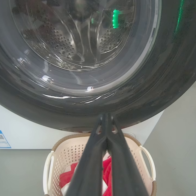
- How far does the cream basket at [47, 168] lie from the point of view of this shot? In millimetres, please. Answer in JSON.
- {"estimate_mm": 327}
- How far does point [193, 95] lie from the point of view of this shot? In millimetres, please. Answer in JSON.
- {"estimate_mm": 940}
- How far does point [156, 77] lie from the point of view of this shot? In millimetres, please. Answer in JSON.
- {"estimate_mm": 278}
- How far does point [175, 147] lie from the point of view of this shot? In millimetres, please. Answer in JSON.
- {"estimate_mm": 578}
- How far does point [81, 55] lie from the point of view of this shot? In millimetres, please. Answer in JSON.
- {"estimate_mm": 327}
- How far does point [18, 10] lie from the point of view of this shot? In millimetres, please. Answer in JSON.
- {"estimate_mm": 263}
